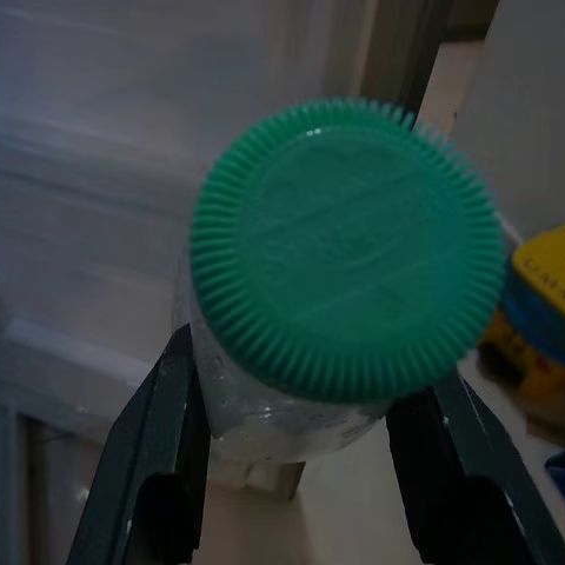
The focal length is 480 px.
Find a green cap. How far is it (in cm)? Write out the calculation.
Location: (350, 245)
Endpoints: (234, 144), (453, 364)
Size in the image = sqrt((453 - 234)^2 + (364 - 144)^2) = 310 px
Physical size: about 4.0 cm
Distance from the camera = focal length * physical size / size in the image = 480 * 4.0 / 310 = 6.2 cm
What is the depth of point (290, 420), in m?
0.07
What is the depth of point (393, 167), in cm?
6.5
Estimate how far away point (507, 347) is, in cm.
100.0
